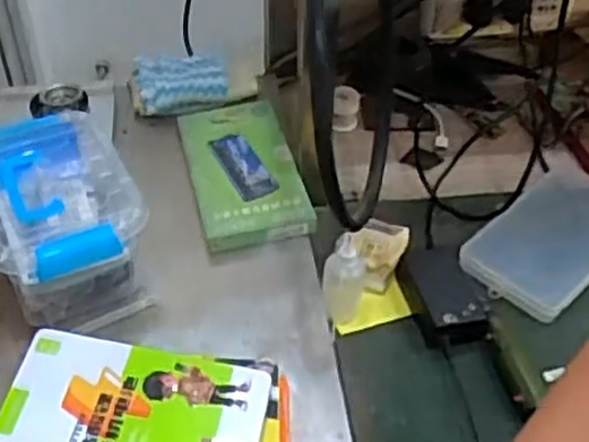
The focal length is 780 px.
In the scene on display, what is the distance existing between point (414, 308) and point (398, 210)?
114 millimetres

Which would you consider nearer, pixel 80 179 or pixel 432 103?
pixel 80 179

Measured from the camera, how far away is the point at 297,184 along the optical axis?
0.77 metres

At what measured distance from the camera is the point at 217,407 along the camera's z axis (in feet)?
1.75

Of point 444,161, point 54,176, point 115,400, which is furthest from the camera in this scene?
point 444,161

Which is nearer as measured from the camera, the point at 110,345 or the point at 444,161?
the point at 110,345

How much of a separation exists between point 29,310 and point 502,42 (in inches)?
27.20

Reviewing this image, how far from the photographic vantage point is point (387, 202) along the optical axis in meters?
0.81

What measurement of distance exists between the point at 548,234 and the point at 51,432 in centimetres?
48.2

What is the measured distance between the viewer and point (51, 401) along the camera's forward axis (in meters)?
0.53

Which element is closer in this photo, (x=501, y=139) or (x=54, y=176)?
(x=54, y=176)

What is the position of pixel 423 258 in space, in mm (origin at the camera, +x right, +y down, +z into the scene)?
(116, 33, 747)

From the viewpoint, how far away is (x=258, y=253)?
28.99 inches

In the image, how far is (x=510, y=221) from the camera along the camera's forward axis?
0.77m

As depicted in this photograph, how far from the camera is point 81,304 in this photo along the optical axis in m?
0.66

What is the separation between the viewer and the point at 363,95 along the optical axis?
0.93m

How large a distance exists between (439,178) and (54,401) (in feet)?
1.56

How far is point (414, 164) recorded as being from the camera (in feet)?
2.87

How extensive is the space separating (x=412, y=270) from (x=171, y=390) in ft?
0.94

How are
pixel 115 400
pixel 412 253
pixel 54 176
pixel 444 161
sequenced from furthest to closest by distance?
pixel 444 161 > pixel 412 253 > pixel 54 176 > pixel 115 400

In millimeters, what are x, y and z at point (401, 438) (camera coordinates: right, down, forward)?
(81, 167, 638)

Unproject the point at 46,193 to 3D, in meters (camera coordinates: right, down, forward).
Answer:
(-0.218, -0.024, 0.665)

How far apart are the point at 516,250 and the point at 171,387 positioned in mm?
364
